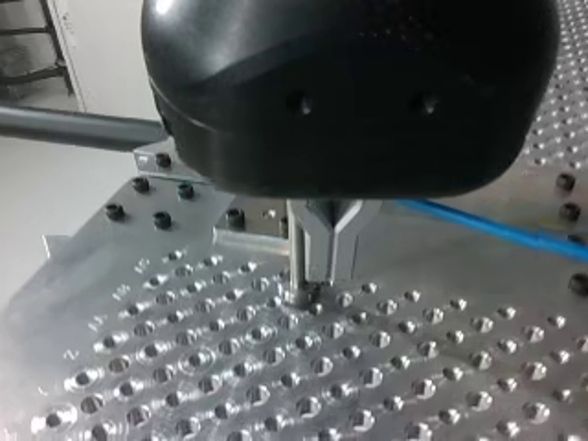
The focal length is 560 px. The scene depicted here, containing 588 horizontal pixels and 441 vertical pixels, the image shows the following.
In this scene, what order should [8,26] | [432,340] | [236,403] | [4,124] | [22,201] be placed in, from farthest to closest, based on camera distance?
[8,26] > [22,201] > [4,124] > [432,340] > [236,403]

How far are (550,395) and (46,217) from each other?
59.71 inches

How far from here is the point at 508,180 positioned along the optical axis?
1.083 feet

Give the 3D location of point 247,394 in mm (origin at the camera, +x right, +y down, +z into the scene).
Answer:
(-18, 67, 214)

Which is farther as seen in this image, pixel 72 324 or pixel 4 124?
pixel 4 124

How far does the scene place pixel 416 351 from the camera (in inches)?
8.99

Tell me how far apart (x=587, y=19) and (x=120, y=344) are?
54.4cm

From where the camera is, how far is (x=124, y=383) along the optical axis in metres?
0.221

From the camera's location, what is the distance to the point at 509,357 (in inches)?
8.83

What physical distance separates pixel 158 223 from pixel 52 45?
199.4 centimetres

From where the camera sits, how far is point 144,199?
32.9 cm

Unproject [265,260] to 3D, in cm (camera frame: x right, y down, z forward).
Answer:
(-1.4, 2.0, 28.0)

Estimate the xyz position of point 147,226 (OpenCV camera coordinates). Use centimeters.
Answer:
(-8.1, 0.4, 30.7)

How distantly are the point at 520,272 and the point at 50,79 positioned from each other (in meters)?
2.203

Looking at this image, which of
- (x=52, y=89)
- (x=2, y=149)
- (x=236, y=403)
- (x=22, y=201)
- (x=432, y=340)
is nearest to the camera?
(x=236, y=403)

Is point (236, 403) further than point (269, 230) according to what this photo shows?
No

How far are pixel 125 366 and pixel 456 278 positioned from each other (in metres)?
0.153

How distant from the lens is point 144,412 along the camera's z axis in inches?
8.27

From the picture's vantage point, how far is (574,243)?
0.917ft

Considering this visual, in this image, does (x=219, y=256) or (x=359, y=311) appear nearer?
(x=359, y=311)

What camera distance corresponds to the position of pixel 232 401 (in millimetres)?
211

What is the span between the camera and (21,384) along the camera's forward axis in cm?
22.1

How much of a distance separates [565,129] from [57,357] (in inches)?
13.31
